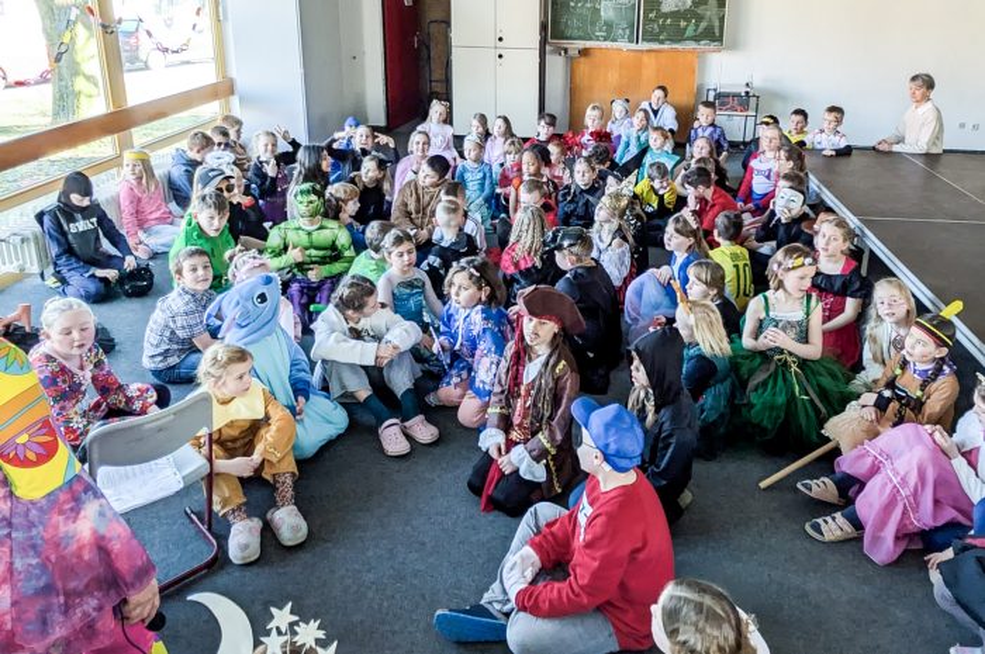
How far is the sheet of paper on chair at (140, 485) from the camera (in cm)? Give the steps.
Opposite edges: (101, 491), (182, 479)
Physical size ≈ 29.2 cm
Apparent size = √((182 - 101)² + (491 - 479)²) = 82 px
Focal length ≈ 840 px
Depth = focal length × physical size / apparent size = 840 × 29.2 / 82 = 299.1 cm
